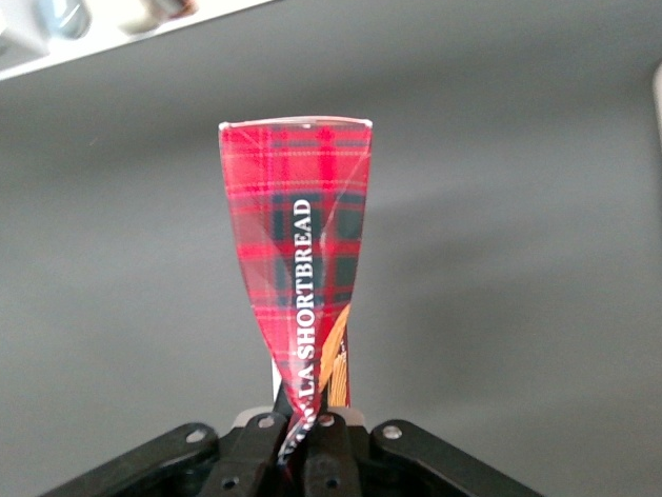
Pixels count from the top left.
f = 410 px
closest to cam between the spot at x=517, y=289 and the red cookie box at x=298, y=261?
the red cookie box at x=298, y=261

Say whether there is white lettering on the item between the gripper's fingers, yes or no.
Yes, white lettering runs along the item.

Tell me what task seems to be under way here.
A black gripper seems to be holding a packet, perhaps to pick it up or move it.

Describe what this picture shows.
A black gripper holds a red tartan shortbread packet with white lettering against a plain grey surface, with part of a white container holding some blurry items at the top left.

